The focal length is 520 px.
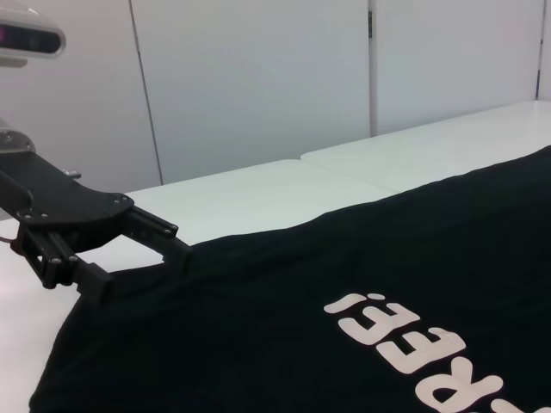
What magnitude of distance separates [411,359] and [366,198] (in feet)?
1.049

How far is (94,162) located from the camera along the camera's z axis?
761 mm

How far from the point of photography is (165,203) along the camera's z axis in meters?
0.681

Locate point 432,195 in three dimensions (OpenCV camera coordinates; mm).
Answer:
(175, -14, 603)

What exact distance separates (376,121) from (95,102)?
0.497 m

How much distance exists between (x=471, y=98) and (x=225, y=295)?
806 millimetres

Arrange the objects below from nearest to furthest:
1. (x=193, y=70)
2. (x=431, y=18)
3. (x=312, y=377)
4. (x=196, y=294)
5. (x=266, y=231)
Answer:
(x=312, y=377) < (x=196, y=294) < (x=266, y=231) < (x=193, y=70) < (x=431, y=18)

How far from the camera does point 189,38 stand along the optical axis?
0.771 metres

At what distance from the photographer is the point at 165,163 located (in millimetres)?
809

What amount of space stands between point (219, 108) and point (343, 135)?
0.802 ft

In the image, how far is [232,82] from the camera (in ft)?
2.687

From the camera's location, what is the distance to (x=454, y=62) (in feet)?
3.285

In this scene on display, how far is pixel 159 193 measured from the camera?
0.726 metres

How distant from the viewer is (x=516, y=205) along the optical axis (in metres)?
0.565

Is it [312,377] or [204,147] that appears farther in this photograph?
[204,147]

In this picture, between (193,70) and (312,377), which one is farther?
(193,70)

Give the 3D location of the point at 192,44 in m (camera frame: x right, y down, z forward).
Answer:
(-0.131, -0.242, 0.775)

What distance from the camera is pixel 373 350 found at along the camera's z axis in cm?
34.3

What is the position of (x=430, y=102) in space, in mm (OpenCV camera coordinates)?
(287, -202, 1009)

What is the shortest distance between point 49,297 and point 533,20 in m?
1.021

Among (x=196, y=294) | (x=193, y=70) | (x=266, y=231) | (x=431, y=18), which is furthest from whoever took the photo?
(x=431, y=18)

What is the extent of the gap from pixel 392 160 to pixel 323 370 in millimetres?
507

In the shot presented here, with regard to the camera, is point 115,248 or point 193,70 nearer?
point 115,248
